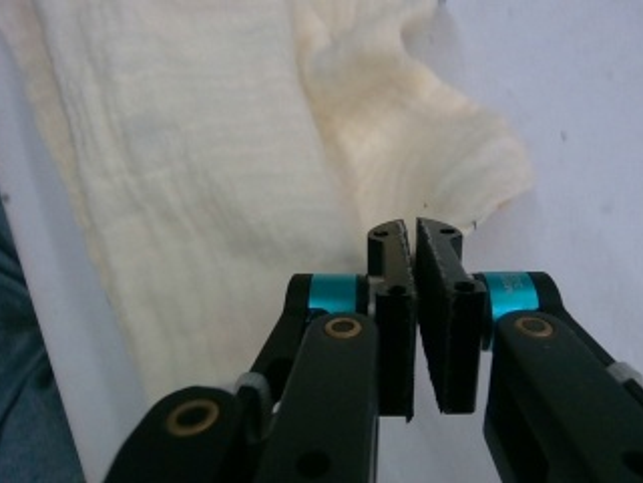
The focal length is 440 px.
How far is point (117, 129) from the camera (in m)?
0.168
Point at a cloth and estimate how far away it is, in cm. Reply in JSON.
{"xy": [242, 172], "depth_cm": 15.6}
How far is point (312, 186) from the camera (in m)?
0.151
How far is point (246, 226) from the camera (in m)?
0.146
